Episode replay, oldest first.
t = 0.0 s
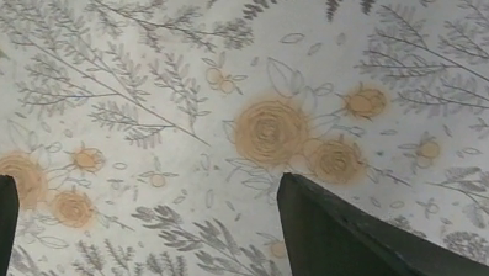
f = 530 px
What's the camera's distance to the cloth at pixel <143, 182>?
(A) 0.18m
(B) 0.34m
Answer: B
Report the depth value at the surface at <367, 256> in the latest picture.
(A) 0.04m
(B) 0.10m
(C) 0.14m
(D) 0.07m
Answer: B
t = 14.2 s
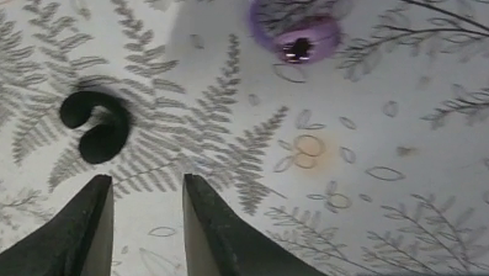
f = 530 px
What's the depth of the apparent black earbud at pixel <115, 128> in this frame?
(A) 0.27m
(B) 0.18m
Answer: B
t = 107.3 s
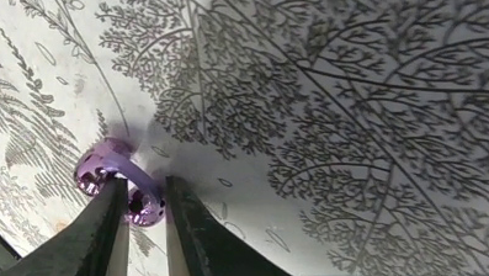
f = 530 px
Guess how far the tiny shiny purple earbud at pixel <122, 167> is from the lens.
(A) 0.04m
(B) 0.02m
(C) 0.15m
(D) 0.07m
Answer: C
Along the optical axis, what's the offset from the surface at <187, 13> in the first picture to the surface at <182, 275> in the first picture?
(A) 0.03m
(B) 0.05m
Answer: B
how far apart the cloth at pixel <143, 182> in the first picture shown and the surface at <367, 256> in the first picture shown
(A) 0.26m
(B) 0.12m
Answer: A
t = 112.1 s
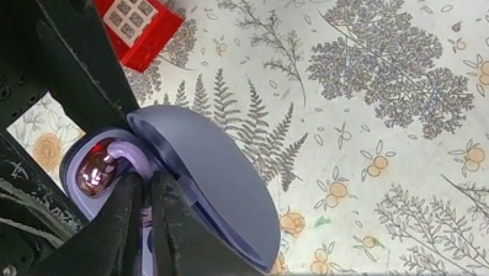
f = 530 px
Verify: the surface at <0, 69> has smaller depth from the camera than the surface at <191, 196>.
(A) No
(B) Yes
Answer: A
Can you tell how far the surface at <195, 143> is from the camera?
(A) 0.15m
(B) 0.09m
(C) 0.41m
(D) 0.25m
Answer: A
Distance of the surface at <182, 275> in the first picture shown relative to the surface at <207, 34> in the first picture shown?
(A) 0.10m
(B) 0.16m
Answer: B
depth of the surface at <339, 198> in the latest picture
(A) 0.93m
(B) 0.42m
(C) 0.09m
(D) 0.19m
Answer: B
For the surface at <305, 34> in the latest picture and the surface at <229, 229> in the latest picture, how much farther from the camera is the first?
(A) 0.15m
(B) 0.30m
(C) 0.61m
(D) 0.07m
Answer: B
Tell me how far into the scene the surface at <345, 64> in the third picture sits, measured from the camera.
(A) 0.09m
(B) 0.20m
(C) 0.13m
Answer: A
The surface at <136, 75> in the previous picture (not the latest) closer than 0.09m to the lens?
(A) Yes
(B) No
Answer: B
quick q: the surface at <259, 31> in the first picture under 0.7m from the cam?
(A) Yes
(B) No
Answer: A
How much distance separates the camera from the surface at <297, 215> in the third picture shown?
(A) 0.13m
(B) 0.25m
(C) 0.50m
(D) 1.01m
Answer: A
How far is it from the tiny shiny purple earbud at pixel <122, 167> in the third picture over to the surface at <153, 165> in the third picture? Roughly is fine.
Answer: 0.01m
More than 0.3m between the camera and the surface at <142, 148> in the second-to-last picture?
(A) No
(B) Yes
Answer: A
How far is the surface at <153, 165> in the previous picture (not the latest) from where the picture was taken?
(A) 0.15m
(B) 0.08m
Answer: A
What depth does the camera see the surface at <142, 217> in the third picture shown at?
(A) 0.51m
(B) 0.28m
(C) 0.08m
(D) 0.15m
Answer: D
